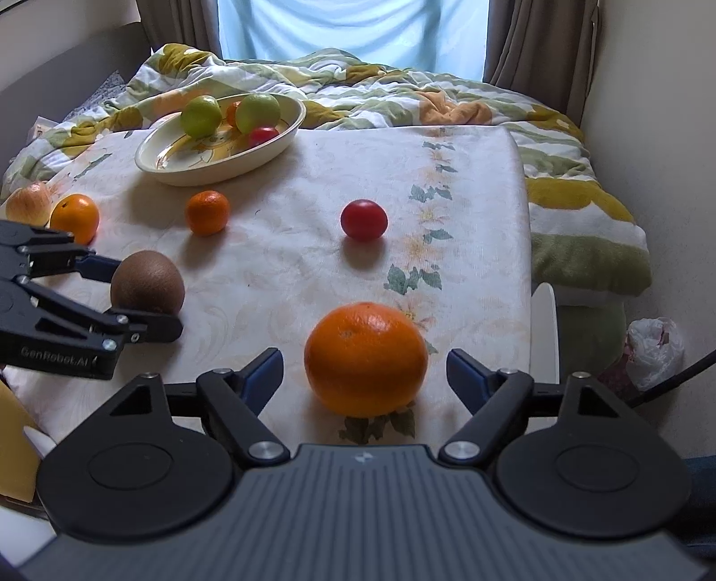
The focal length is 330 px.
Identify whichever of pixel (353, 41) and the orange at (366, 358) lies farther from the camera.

pixel (353, 41)

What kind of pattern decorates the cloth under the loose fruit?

Leaves and flowers

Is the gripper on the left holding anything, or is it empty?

It is holding a round brown object between its jaws.

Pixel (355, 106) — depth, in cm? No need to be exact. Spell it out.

eighty-four centimetres

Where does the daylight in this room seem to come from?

The window at the back

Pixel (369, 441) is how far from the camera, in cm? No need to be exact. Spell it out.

fifteen centimetres

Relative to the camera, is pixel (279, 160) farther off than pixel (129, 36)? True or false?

false

